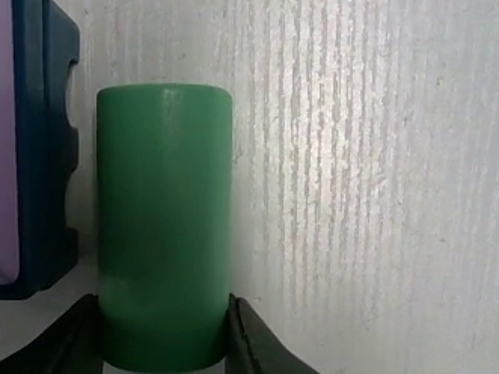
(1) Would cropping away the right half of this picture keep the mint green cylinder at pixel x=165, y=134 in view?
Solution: Yes.
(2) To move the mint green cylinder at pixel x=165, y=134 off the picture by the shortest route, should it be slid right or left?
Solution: Left.
